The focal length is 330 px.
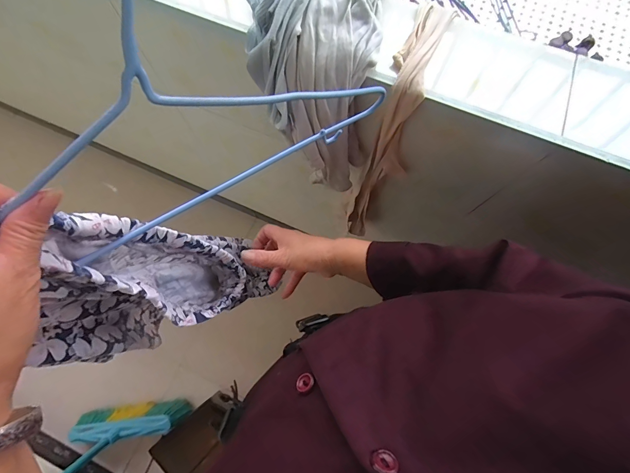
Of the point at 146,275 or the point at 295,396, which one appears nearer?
the point at 295,396

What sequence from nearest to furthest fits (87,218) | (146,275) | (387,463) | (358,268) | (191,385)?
(387,463), (87,218), (146,275), (358,268), (191,385)

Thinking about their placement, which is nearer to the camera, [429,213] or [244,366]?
[429,213]

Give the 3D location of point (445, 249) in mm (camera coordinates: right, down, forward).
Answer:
(142, 13, 364)

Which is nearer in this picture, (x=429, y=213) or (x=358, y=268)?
(x=358, y=268)

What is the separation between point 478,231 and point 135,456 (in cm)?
117.5

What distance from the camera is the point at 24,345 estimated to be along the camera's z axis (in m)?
0.190

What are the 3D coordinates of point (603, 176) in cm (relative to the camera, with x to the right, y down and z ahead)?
(32.8, -6.9, 37.5)

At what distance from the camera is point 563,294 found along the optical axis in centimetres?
27.3

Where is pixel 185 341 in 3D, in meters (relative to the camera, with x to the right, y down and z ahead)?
(-0.446, 0.359, 1.180)

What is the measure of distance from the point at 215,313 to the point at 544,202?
489 millimetres

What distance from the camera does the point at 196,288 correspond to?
46.5 centimetres

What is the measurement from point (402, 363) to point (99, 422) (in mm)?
1138

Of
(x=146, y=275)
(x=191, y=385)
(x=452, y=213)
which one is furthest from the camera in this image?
(x=191, y=385)

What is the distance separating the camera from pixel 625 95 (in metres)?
0.641

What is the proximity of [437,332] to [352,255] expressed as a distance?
0.617 ft

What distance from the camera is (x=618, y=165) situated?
34.8cm

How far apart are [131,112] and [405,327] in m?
0.763

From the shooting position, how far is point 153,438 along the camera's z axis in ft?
3.594

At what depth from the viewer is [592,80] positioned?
0.634m

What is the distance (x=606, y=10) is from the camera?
1.937 feet

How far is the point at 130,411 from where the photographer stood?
1.073 meters

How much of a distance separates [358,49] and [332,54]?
1.16 inches
